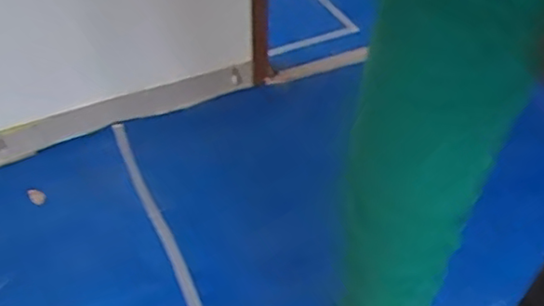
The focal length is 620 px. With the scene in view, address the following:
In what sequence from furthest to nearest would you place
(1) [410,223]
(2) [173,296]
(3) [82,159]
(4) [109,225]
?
(3) [82,159]
(4) [109,225]
(2) [173,296]
(1) [410,223]

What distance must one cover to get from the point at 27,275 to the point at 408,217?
111.4 cm

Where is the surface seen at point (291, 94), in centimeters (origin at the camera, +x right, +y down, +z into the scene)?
(5.2, -15.9, 170.4)

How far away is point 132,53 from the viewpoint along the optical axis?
4.646 ft

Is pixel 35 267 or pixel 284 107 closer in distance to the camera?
pixel 35 267

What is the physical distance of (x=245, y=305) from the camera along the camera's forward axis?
4.162ft

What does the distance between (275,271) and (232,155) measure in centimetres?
35.5

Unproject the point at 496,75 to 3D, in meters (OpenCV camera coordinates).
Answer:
(0.121, -0.042, 0.349)

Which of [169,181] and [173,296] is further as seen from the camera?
[169,181]

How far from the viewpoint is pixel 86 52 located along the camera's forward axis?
1.358m

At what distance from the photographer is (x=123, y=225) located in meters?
1.392

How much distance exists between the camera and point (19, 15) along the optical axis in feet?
3.631

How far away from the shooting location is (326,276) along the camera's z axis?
1314 millimetres

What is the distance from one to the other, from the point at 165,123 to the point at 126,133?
0.355 feet

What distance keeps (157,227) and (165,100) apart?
0.385 metres

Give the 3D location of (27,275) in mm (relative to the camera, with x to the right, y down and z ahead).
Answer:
(-521, 261, 1281)

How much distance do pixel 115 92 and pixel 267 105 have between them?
40.4cm

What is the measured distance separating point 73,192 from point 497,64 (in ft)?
4.184

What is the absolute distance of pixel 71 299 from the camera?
124.4 cm

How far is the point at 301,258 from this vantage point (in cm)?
135.9

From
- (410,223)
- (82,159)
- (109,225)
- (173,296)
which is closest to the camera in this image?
(410,223)

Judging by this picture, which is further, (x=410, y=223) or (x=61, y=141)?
(x=61, y=141)

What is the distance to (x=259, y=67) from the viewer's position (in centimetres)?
171.3
